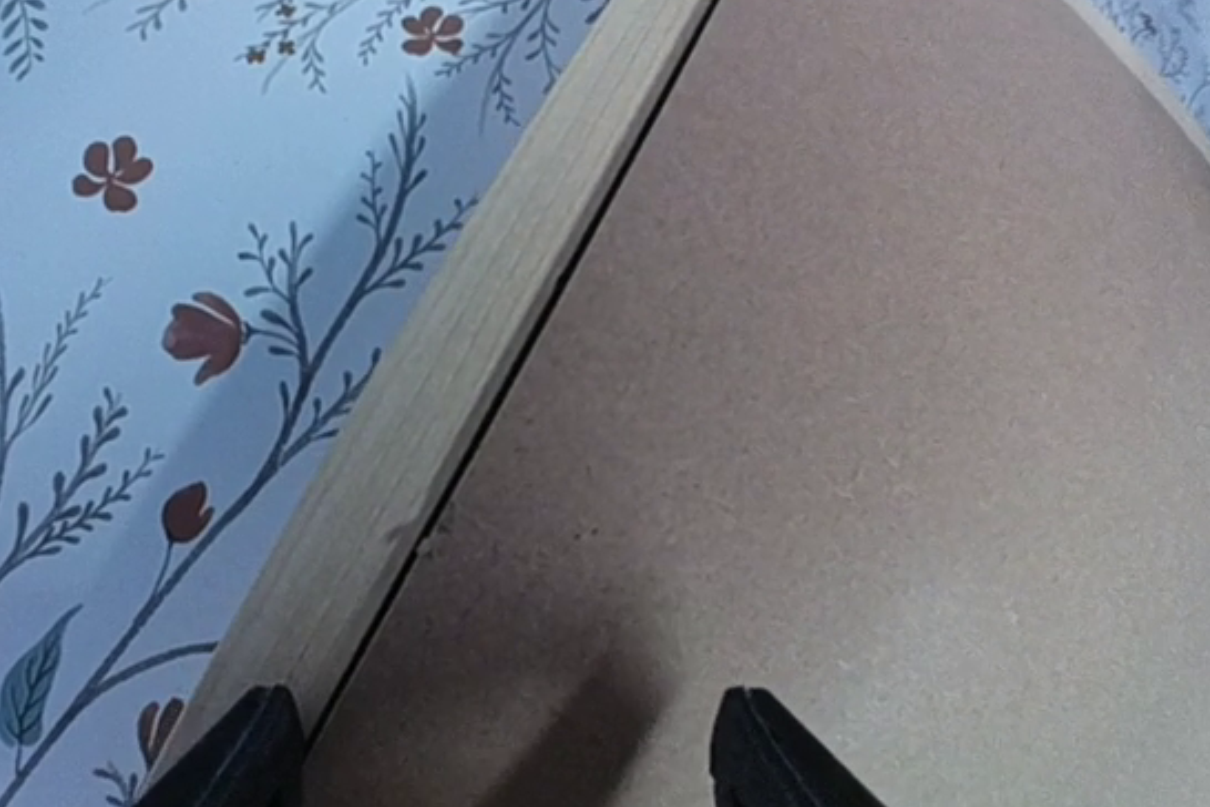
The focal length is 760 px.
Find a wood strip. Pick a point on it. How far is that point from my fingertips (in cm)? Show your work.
Where the fingertips would meet: pixel (510, 728), depth ≈ 9.4 cm
Wood strip: pixel (309, 610), depth ≈ 10.3 cm
Ahead = object depth - fingertip depth = 10.3 - 9.4 = 0.9 cm
Right of the fingertips ≈ -2.9 cm
Down from the fingertips ≈ -1.3 cm
Distance = √(ahead² + right² + down²) = √(0.9² + (-2.9)² + (-1.3)²) = 3.3 cm
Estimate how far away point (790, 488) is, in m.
0.132
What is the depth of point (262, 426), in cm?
13.0
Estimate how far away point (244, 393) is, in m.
0.130
